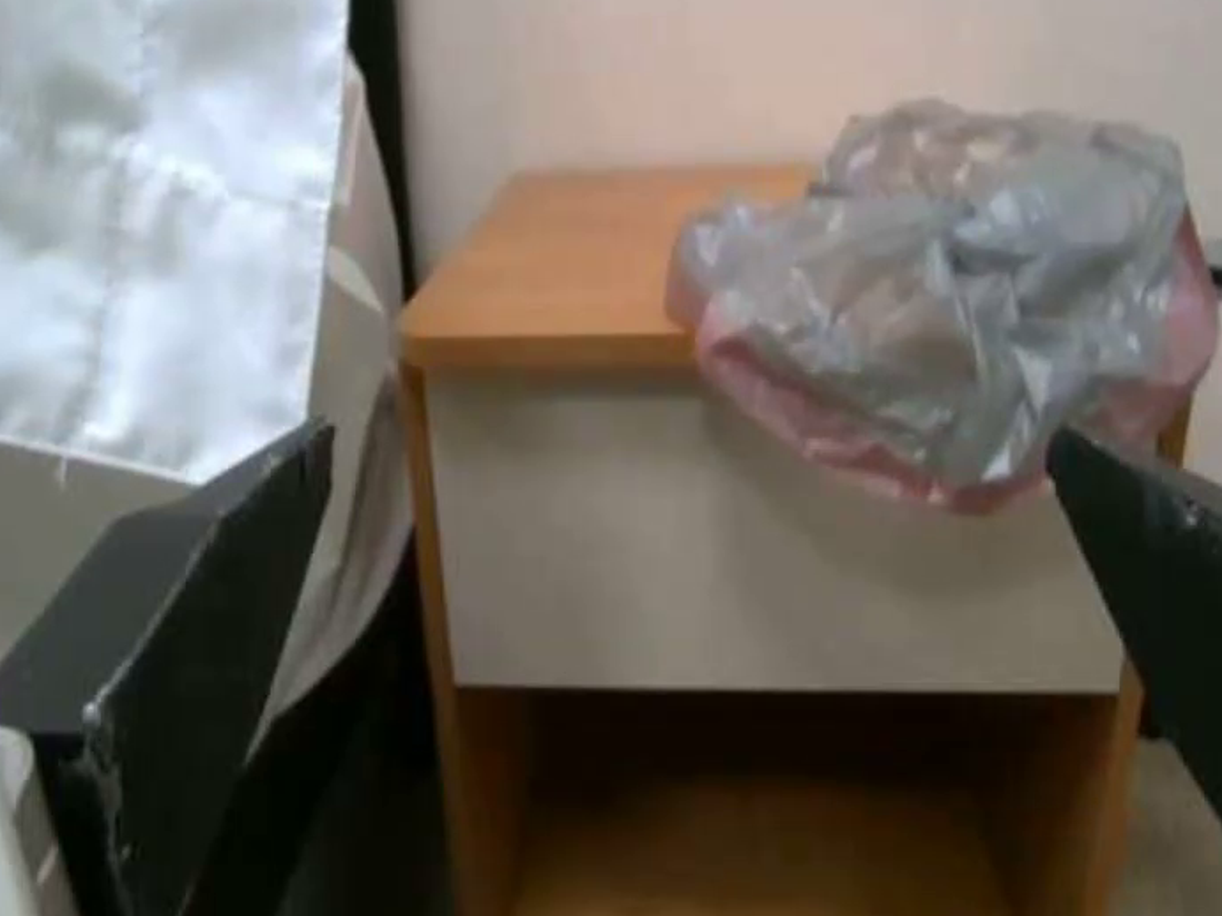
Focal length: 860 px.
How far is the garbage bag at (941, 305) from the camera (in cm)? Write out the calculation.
Actual size ~ 23.8 cm
Edge pixels: (725, 395), (1187, 205)
Size in the image = sqrt((1187 - 725)**2 + (395 - 205)**2) = 500 px
Distance from the camera = focal length * actual size / size in the image = 860 * 23.8 / 500 = 40.9 cm
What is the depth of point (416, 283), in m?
0.785
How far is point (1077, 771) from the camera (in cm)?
51.8
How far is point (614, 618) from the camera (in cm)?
47.2
